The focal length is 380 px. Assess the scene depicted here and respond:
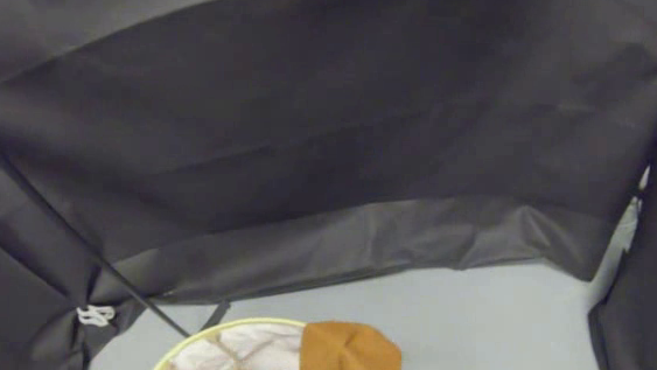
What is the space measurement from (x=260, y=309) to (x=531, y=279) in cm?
81.1

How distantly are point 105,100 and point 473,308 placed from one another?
39.82 inches

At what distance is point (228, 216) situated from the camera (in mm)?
887

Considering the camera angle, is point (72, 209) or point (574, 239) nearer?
point (72, 209)

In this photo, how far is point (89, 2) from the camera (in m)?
0.445

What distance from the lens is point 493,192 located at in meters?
0.946

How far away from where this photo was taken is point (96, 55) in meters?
0.516

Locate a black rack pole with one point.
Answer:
[7, 169]

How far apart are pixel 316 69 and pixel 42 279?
0.913 m

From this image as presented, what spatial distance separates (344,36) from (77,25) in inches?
17.54

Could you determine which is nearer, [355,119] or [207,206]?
[355,119]

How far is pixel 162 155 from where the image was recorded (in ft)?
2.315

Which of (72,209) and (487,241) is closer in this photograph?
(72,209)

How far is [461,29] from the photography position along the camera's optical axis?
62.0 cm

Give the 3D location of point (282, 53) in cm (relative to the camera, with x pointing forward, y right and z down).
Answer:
(60.9, -6.7, -26.0)

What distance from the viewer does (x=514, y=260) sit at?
3.206 feet

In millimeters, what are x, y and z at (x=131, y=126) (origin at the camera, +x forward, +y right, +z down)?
(638, -365, -140)

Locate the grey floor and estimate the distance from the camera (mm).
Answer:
(509, 356), 780 mm

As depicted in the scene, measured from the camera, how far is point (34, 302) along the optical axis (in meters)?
0.714
